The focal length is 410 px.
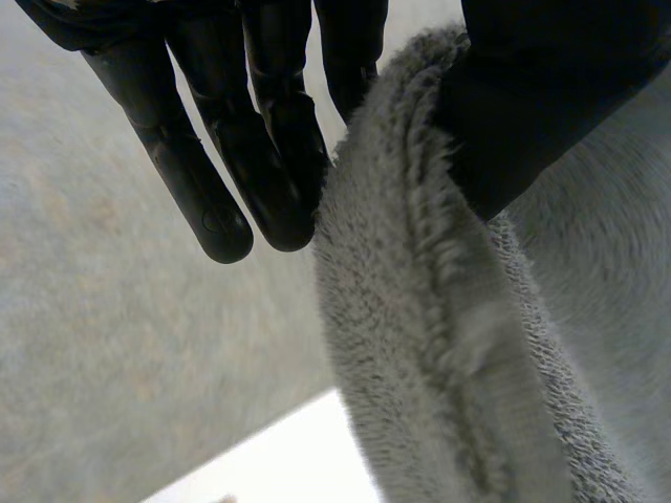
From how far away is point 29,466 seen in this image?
55.8cm

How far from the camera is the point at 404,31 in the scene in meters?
0.754

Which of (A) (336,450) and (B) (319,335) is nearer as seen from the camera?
(A) (336,450)

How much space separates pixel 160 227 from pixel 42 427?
317 millimetres

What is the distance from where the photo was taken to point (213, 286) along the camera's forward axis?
640 millimetres

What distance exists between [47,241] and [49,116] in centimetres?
17.3

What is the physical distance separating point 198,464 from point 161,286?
282 millimetres

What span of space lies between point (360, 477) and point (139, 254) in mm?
429

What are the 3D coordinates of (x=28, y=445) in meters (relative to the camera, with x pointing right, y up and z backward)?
(-0.421, -0.261, -0.558)

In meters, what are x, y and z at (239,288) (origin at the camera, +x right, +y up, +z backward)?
(-0.154, -0.053, -0.653)

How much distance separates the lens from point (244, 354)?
0.657m

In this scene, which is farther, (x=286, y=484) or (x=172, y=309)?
(x=172, y=309)

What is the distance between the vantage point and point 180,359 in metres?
0.624

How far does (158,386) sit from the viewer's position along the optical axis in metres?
0.613

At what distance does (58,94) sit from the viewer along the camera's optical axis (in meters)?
0.568

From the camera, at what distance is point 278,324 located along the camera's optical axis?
2.214 ft

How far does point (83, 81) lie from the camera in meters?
0.579

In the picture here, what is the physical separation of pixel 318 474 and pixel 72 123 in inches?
22.62

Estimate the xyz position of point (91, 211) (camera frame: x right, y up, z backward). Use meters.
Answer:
(-0.349, 0.063, -0.583)

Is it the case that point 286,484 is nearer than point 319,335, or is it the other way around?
point 286,484

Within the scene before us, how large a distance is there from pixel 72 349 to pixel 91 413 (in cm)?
9.6
